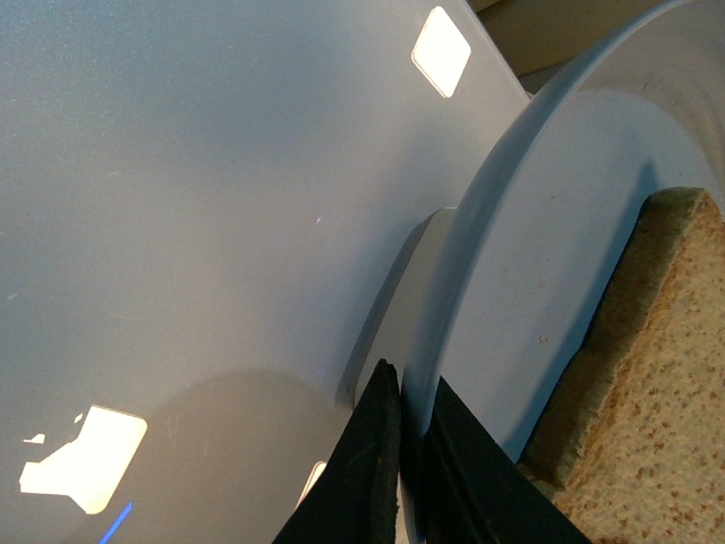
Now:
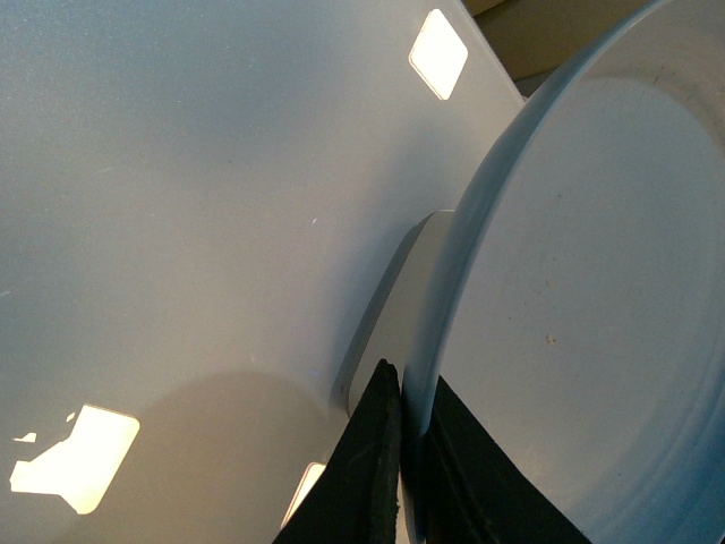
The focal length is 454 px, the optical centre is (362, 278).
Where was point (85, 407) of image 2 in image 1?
[93, 408]
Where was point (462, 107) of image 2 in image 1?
[466, 104]
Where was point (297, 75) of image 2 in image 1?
[300, 74]
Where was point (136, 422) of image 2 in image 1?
[143, 422]
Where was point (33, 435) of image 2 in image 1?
[41, 437]
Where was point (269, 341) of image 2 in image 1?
[274, 341]
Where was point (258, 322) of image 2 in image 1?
[264, 322]
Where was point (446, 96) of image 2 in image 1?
[450, 94]
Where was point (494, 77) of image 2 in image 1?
[497, 73]
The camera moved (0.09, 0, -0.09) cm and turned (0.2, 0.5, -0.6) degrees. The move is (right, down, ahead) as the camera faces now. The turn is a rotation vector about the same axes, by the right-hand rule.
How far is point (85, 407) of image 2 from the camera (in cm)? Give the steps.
Match in image 1: (93, 408)
Lens distortion: small
Without the rotation = (93, 408) rotated by (-0.2, -0.5, 0.6) degrees = (86, 408)
Parallax in x = 86 - 85 = 1 px, too small to triangulate
Depth ≈ 29.9 cm
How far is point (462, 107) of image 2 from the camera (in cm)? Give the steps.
Match in image 1: (466, 104)
Lens distortion: small
Without the rotation = (466, 104) rotated by (-0.2, -0.5, 0.6) degrees = (464, 107)
Parallax in x = 464 - 462 = 2 px, too small to triangulate
Depth ≈ 51.2 cm
